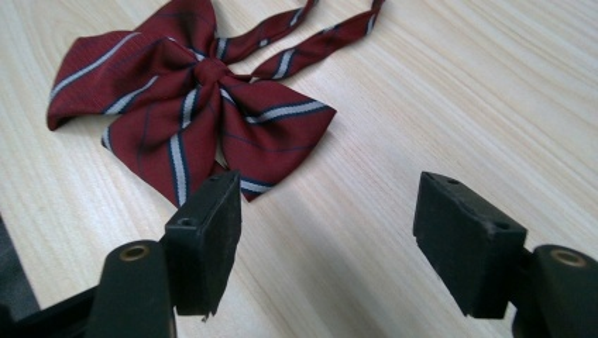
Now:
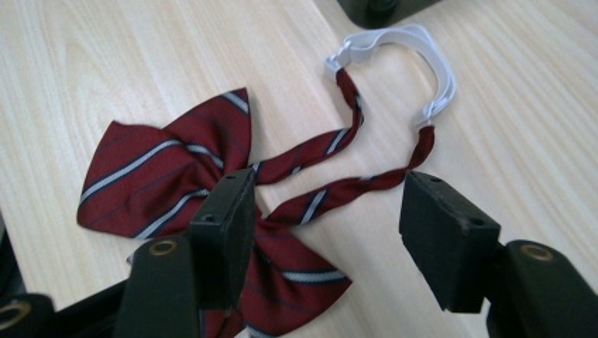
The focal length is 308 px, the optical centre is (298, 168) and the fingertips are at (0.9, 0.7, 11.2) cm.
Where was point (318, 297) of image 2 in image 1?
[305, 129]
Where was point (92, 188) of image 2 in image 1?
[62, 83]
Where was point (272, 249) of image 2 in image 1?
[251, 95]
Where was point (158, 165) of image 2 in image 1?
[126, 51]
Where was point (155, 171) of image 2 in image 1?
[124, 55]
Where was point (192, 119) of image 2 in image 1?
[156, 18]
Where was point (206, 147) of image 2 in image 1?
[173, 36]
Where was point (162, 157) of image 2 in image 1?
[129, 44]
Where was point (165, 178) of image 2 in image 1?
[134, 57]
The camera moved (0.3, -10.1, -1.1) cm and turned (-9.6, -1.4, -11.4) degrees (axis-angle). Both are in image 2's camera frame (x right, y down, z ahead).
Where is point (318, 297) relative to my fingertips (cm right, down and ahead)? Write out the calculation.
Match in image 1: (305, 129)
Lens distortion: small
Without the rotation = (305, 129) rotated by (9.6, 1.4, 11.4) degrees = (326, 78)
Disparity in y = 78 - 297 = -219 px
Pixels from centre = 78 - 168 = -90 px
Depth = (focal length × move down - pixels from centre × move ahead) / disparity = (308 × (-10.1) - (-90) × (-1.1)) / (-219) = (-3110.8 - 99) / (-219) = -3209.8 / (-219) = 14.7 cm
Right of the camera = (x - centre x) × depth / focal length = (318 - 298) × 14.7 / 308 = 1.0 cm
Down from the camera = (y - centre y) × depth / focal length = (297 - 168) × 14.7 / 308 = 6.2 cm
Offset = (right, down, depth) - fingertips = (1.0, 6.2, 14.7) - (0.9, 0.7, 11.2) = (0.1, 5.5, 3.5) cm
If I closed now, would that point be between the fingertips? no
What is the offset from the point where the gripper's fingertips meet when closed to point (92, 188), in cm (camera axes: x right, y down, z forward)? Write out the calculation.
Match in image 1: (62, 83)
Lens distortion: small
Without the rotation = (62, 83) rotated by (9.6, 1.4, 11.4) degrees = (84, -22)
Disparity in y = -22 - 188 = -210 px
Pixels from centre = -22 - 168 = -190 px
Depth = (focal length × move down - pixels from centre × move ahead) / disparity = (308 × (-10.1) - (-190) × (-1.1)) / (-210) = (-3110.8 - 209) / (-210) = -3319.8 / (-210) = 15.8 cm
Right of the camera = (x - centre x) × depth / focal length = (92 - 298) × 15.8 / 308 = -10.6 cm
Down from the camera = (y - centre y) × depth / focal length = (188 - 168) × 15.8 / 308 = 1.0 cm
Offset = (right, down, depth) - fingertips = (-10.6, 1.0, 15.8) - (0.9, 0.7, 11.2) = (-11.5, 0.3, 4.6) cm
If I closed now, would that point be between the fingertips? no
